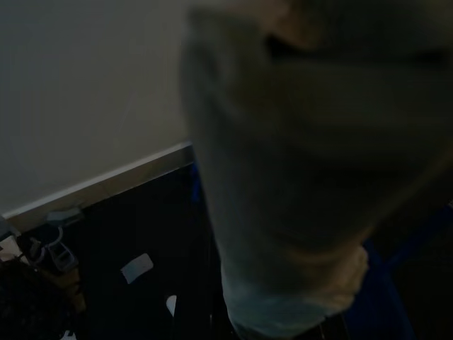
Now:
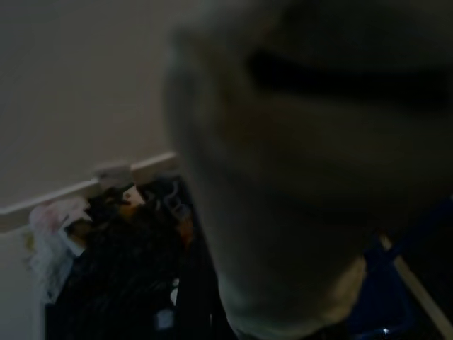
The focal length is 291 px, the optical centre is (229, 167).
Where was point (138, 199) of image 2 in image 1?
[15, 250]
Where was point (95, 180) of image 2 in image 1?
out of view
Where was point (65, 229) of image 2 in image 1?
out of view
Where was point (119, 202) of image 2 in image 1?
out of view
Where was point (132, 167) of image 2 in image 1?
[6, 215]
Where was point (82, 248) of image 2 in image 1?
out of view
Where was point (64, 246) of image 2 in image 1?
out of view
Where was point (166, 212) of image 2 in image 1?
[52, 260]
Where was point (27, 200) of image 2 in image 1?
out of view
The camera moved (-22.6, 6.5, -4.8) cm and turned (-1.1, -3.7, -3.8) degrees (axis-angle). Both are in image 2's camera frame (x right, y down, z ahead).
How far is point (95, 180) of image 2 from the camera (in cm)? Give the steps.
Match in image 1: out of view, so can't triangulate
Estimated depth ~ 72.7 cm
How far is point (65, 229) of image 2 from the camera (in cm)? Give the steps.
Match in image 1: out of view, so can't triangulate
Estimated depth ~ 64.5 cm
